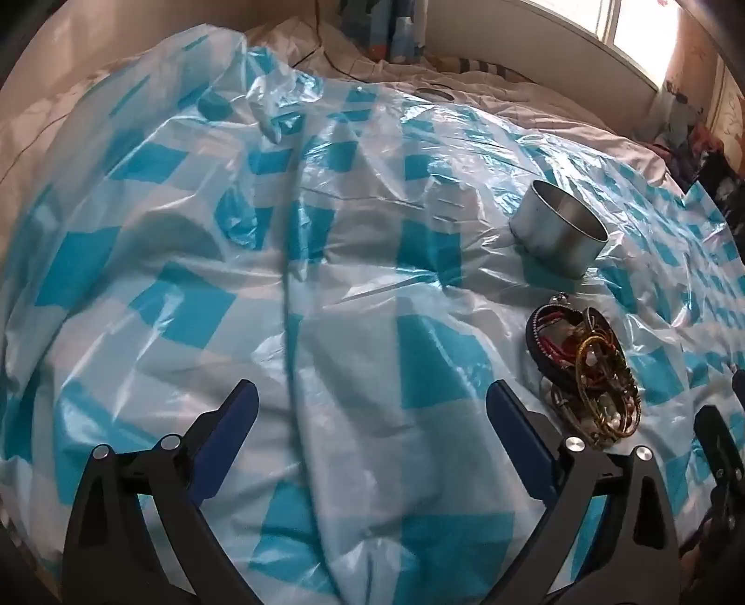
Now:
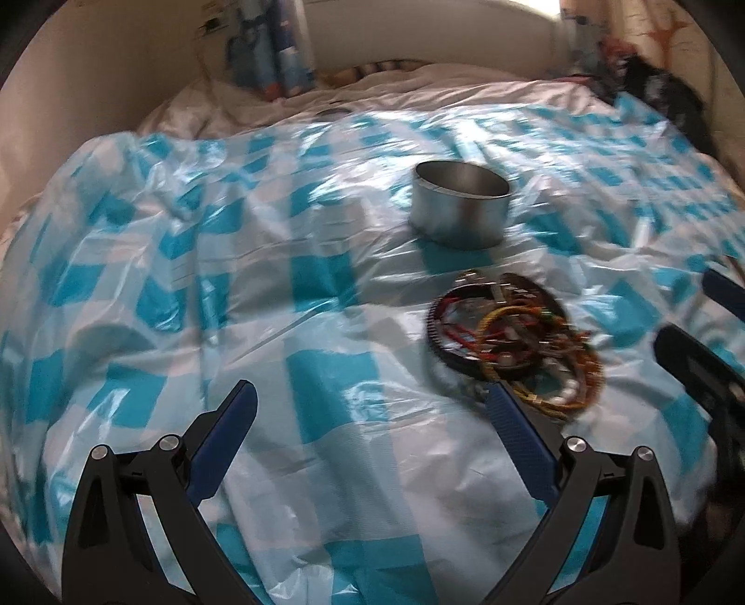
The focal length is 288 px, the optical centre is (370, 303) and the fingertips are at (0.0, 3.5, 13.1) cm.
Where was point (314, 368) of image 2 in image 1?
[430, 335]
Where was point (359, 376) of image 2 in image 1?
[472, 356]
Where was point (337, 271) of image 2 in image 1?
[443, 248]
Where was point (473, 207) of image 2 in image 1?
[574, 240]
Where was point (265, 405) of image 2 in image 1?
[365, 360]
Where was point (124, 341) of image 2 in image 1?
[192, 241]
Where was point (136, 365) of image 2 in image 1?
[199, 272]
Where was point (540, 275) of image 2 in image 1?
[607, 318]
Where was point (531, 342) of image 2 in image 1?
[605, 372]
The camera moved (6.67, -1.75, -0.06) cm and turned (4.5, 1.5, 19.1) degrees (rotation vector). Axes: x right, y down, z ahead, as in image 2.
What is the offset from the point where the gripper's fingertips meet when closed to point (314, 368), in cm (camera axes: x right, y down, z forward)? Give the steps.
Same point in image 1: (430, 335)
Lens distortion: small
With the camera's turn undone = (430, 335) rotated by (-4.5, -1.5, -19.1) degrees = (434, 337)
Disparity in x = 434 - 314 = 120 px
Pixels from centre = 434 - 370 = 64 px
Depth = (focal length × move right - pixels from centre × move ahead) / disparity = (288 × 6.67 - 64 × (-0.06)) / 120 = (1920.96 - (-3.84)) / 120 = 1924.8 / 120 = 16.0 cm
Right of the camera ≈ -3.2 cm
Down from the camera ≈ 3.8 cm
From the fingertips = (right, down, depth) - fingertips = (-3.2, 3.8, 16.0) - (0.0, 3.5, 13.1) = (-3.2, 0.3, 2.9) cm
Between the fingers? no
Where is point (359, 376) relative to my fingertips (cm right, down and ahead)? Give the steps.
Same point in image 1: (472, 356)
Lens distortion: small
With the camera's turn undone = (472, 356) rotated by (-4.5, -1.5, -19.1) degrees = (480, 343)
Disparity in x = 480 - 359 = 121 px
Pixels from centre = 480 - 370 = 110 px
Depth = (focal length × move right - pixels from centre × move ahead) / disparity = (288 × 6.67 - 110 × (-0.06)) / 121 = (1920.96 - (-6.6)) / 121 = 1927.56 / 121 = 15.9 cm
Right of the camera = (x - centre x) × depth / focal length = (359 - 370) × 15.9 / 288 = -0.6 cm
Down from the camera = (y - centre y) × depth / focal length = (376 - 303) × 15.9 / 288 = 4.0 cm
From the fingertips = (right, down, depth) - fingertips = (-0.6, 4.0, 15.9) - (0.0, 3.5, 13.1) = (-0.6, 0.5, 2.8) cm
Between the fingers? no
